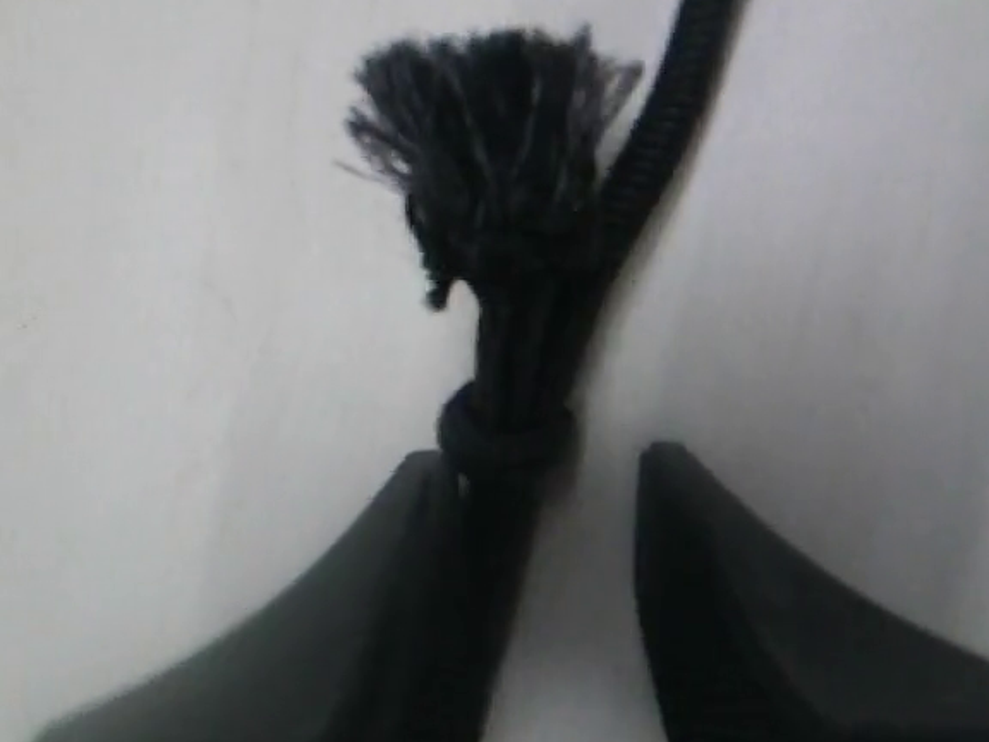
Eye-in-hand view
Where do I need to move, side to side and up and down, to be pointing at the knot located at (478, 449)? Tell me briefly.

Just 0.012 metres to the left and 0.007 metres up.

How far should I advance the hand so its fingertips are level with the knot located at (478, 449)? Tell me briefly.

Approx. 0.016 metres.

